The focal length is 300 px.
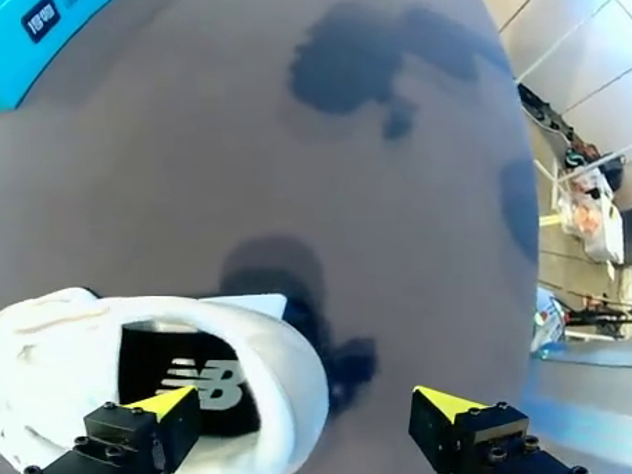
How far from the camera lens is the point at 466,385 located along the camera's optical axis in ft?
0.67

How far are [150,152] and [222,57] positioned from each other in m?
0.12

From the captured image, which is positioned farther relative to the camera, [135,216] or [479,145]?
[479,145]

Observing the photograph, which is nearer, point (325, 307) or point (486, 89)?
point (325, 307)

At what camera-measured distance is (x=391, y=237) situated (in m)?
0.22

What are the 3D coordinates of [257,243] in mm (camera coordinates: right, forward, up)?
(-41, 203, -4)

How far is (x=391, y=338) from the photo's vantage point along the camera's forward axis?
7.99 inches

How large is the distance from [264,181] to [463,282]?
0.18m

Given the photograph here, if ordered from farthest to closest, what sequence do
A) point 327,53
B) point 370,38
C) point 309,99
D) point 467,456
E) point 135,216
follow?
1. point 370,38
2. point 327,53
3. point 309,99
4. point 135,216
5. point 467,456

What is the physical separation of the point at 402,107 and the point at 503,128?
151mm

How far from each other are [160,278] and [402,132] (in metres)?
0.24

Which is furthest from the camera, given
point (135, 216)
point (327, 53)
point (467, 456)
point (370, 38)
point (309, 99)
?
point (370, 38)

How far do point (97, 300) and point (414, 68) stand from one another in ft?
1.25

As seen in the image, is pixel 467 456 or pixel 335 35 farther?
pixel 335 35

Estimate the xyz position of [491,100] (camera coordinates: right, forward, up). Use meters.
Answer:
(0.226, 0.307, 0.187)

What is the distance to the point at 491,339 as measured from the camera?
220mm

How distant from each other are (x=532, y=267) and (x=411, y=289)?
16.2 centimetres

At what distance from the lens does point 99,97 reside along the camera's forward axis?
0.21 m

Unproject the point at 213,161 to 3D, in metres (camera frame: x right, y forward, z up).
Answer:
(-0.078, 0.213, 0.060)

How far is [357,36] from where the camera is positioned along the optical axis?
0.29 m

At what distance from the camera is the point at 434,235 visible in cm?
23.2

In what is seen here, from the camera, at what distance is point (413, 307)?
8.36 inches

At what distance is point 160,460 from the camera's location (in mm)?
57
